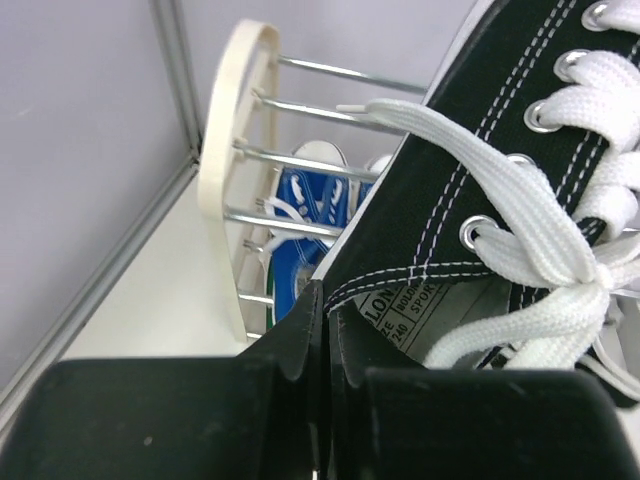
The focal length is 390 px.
### closer to camera: the point at (430, 180) or the point at (208, 338)? Format: JSON
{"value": "point at (430, 180)"}

### Is it the case that the point at (580, 341) is closer to the camera than the point at (382, 196)? Format: JSON
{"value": true}

### Figure out whether the point at (358, 19) or the point at (287, 95) is nearer the camera. Format: JSON
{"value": "point at (358, 19)"}

### How far does the point at (382, 196) sit from the point at (341, 293) (cm)? Format: JSON
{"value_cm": 3.4}

### Give me the depth of the point at (341, 293). Measure in cm. Format: JSON
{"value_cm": 12.5}

### How far apart, point to point, are the point at (430, 180) and the point at (358, 19) (cm)? Format: JSON
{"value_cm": 41.1}

